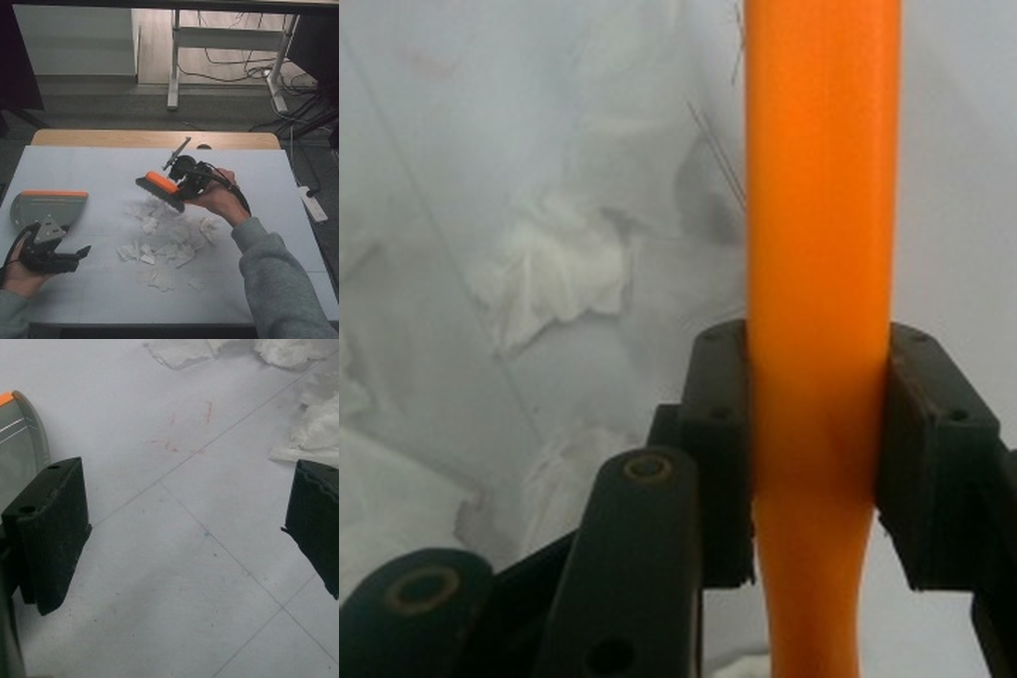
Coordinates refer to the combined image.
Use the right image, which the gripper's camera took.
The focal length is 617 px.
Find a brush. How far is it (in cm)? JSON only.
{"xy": [823, 213], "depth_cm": 8.6}
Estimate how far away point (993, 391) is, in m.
0.20
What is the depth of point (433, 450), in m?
0.18
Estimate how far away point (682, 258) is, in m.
0.19
